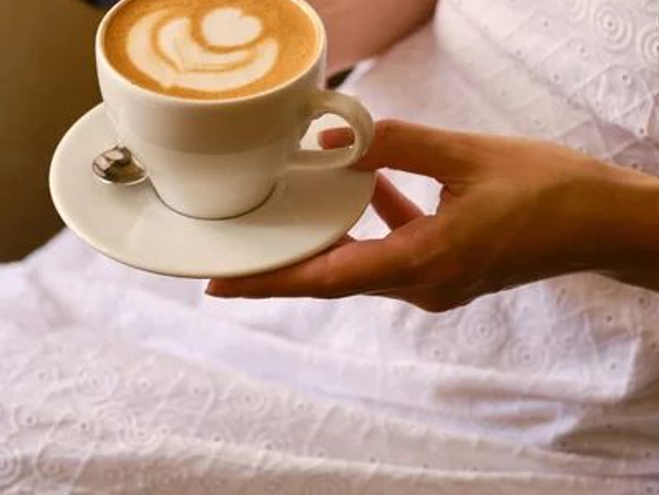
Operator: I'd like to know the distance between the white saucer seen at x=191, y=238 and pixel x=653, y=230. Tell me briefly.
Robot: Around 0.212 metres.
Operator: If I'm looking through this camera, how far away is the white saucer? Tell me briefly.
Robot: It's roughly 0.666 metres from the lens.
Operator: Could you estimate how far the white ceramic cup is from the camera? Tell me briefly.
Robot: Approximately 0.629 metres.
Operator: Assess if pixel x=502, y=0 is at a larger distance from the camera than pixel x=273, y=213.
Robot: Yes.
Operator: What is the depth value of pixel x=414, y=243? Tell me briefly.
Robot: Estimated at 0.673 metres.
